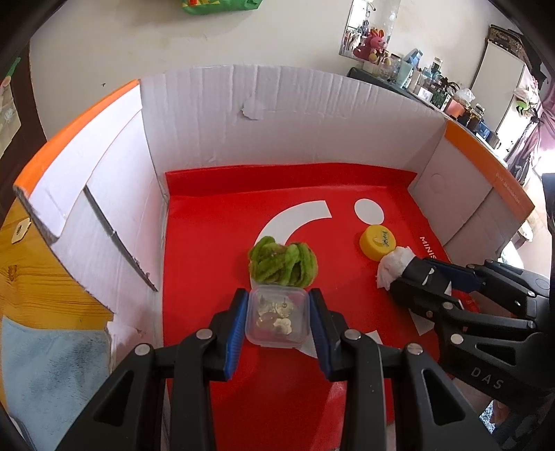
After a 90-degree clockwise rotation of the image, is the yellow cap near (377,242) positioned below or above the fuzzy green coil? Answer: Below.
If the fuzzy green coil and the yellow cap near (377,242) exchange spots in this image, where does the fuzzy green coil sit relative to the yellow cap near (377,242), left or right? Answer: Right.
